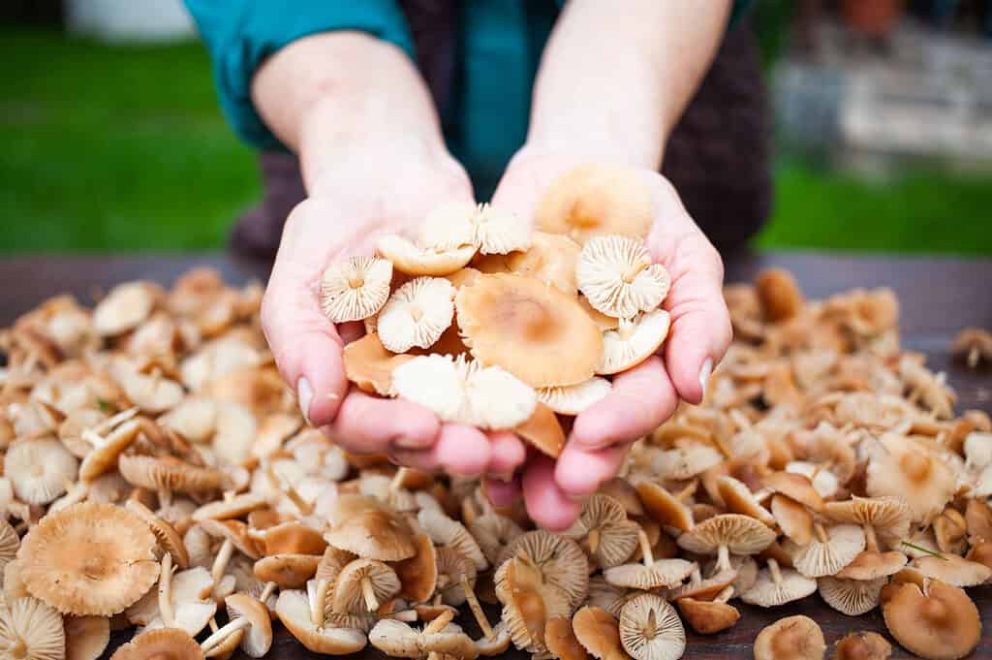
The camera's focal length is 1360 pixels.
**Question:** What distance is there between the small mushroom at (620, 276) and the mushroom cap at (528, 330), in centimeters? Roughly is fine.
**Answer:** 4 centimeters

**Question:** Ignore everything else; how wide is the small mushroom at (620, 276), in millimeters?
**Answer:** 31 millimeters

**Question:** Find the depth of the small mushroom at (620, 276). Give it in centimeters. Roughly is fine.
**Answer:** 45 centimeters

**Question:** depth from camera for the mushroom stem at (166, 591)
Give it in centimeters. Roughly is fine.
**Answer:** 44 centimeters

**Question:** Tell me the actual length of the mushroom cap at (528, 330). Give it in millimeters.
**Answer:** 50 millimeters

